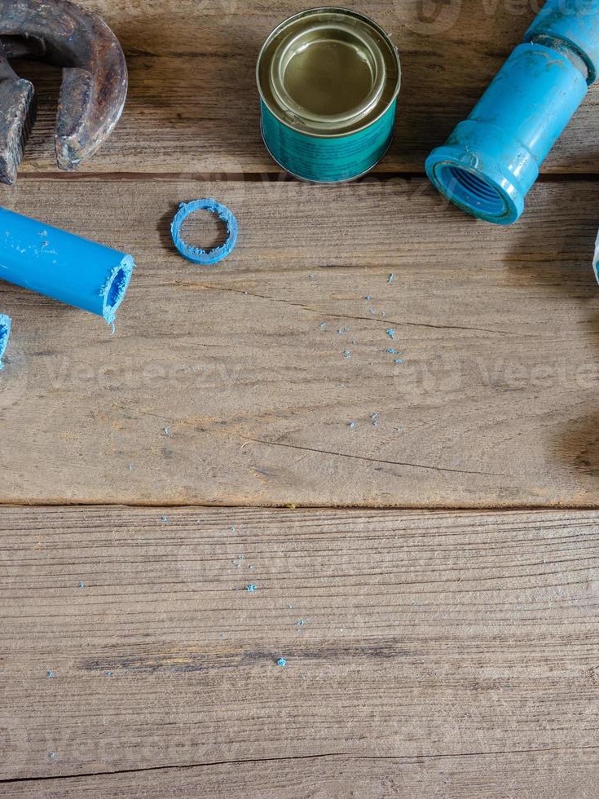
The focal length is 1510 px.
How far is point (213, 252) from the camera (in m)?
0.509
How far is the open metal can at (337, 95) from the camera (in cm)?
48.6
